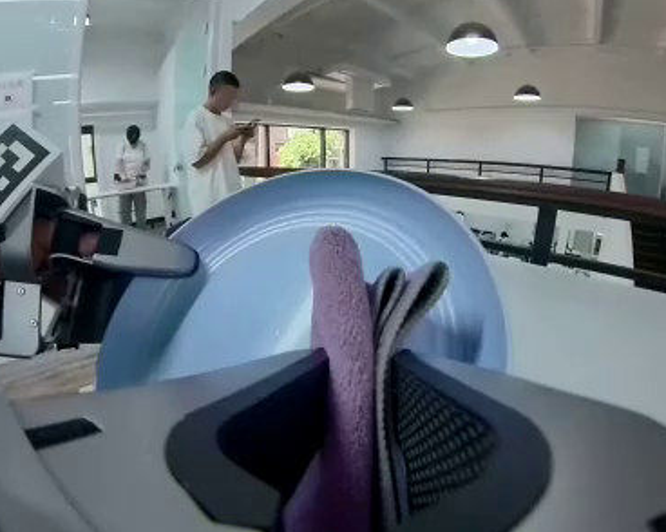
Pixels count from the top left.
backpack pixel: backpack not found
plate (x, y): (241, 286)
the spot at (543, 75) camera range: 3.72 metres
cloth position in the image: (337, 355)
